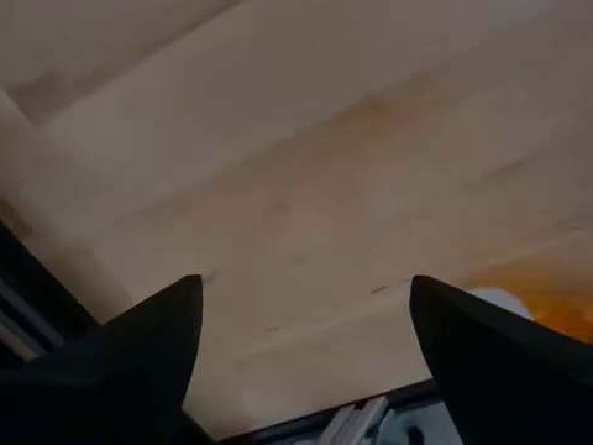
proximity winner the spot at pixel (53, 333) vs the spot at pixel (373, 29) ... The spot at pixel (373, 29)
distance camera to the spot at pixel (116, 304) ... 7.5 inches
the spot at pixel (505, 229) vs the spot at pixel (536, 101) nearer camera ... The spot at pixel (536, 101)
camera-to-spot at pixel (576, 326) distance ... 7.0 inches
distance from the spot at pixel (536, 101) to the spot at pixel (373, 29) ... 2.6 inches
